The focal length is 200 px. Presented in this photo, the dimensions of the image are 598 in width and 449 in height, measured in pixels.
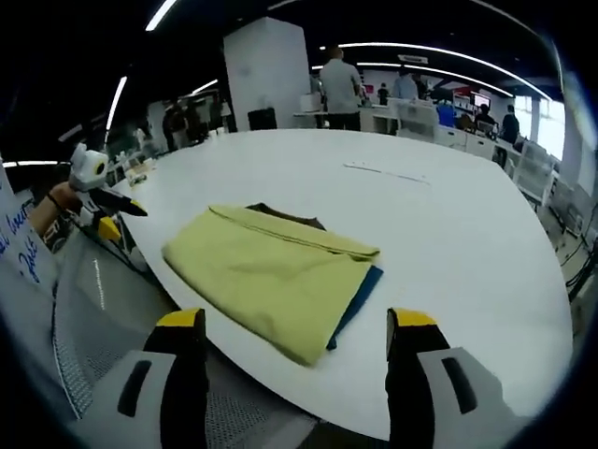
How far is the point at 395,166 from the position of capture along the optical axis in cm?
55.9

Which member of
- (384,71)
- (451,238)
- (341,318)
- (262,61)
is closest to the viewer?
(341,318)

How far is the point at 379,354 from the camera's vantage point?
161 millimetres

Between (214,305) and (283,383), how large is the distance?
5.48 inches

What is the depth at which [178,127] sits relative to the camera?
3.981m

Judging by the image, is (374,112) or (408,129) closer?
(408,129)

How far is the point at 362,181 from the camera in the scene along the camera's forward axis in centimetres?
49.4

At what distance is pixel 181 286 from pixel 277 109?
3.020m

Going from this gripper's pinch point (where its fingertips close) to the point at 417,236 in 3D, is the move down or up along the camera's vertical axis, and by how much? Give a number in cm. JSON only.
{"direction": "up", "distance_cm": 3.6}

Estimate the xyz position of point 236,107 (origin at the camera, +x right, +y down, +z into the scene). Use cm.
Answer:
(-103.5, -205.8, 290.6)

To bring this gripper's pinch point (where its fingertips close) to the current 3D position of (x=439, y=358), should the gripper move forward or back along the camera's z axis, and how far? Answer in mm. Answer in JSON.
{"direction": "back", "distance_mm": 77}

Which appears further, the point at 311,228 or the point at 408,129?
the point at 408,129

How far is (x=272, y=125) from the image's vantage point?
267.0cm

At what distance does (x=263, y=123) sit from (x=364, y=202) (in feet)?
8.993

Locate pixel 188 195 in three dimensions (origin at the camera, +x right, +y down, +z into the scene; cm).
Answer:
(-34.3, -9.2, 55.9)

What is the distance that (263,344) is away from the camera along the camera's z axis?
19.0 centimetres

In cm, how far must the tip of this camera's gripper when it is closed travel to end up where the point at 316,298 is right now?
9.9

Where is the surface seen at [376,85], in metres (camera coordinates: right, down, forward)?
(2.340, -4.079, 4.385)

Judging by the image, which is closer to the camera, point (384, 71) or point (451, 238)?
point (451, 238)

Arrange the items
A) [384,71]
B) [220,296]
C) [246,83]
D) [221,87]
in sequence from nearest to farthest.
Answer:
[220,296] → [246,83] → [221,87] → [384,71]

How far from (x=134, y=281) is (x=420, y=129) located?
7.199 feet

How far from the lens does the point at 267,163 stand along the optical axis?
696 millimetres

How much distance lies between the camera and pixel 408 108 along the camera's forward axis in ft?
4.717

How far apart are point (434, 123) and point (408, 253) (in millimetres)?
1792

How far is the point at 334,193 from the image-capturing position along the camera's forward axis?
1.483 ft

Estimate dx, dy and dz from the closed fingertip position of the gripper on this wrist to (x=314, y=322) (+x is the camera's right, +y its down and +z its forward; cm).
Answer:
(0.8, 4.9, 6.6)

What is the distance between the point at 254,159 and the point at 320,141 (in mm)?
336
